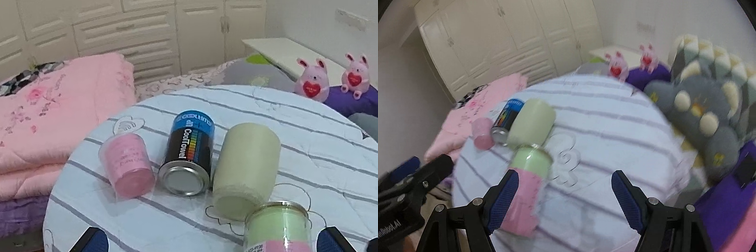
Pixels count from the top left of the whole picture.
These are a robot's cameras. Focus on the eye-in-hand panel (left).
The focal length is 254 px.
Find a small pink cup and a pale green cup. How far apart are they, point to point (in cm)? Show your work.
Small pink cup: at (129, 166), depth ≈ 29.8 cm
Pale green cup: at (246, 172), depth ≈ 27.2 cm
Gap in the image plane ≈ 13.8 cm
Depth gap = 29.8 - 27.2 = 2.6 cm
Distance = sqrt(gap in the image plane^2 + depth gap^2) = sqrt(13.8^2 + 2.6^2) = 14.0 cm
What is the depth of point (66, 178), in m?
0.35
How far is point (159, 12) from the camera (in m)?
1.64
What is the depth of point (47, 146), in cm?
68.6
